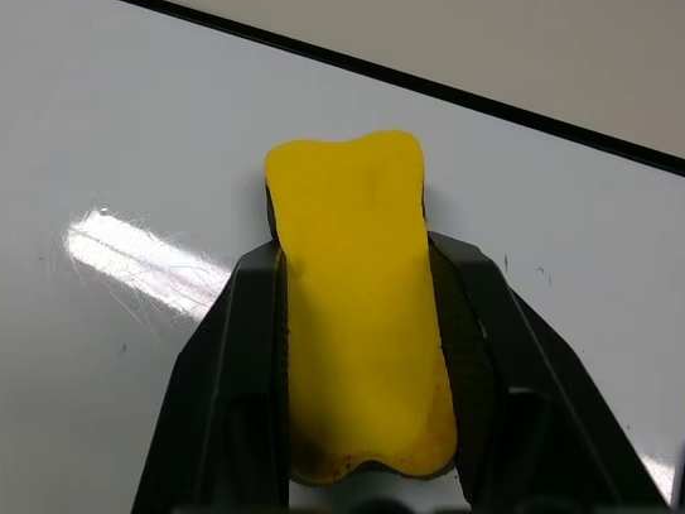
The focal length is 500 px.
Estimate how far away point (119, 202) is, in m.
0.131
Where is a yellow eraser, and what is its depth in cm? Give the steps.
Position in the image: (356, 287)
Endpoints: (347, 140), (375, 461)
Size in the image = √((375 - 347)² + (461 - 140)²) = 322 px
Actual size ≈ 6.1 cm
Depth = focal length · actual size / size in the image = 500 · 6.1 / 322 = 9.5 cm
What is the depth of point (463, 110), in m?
0.135
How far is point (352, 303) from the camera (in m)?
0.091
